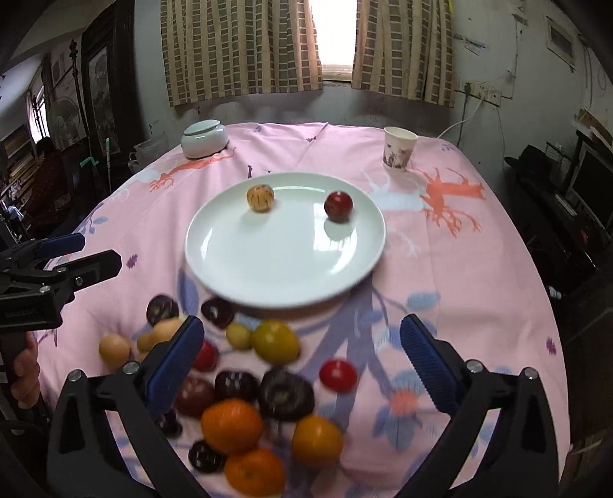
the paper cup at (399, 149) distance from viewpoint:
409mm
foreground pick, the pale lidded jar at (204, 139) vs the dark red fruit at (337, 206):
the dark red fruit
the striped orange fruit at (259, 197) ↔ the pale lidded jar at (204, 139) distance:
360mm
depth to the white plate at (268, 268):
272mm
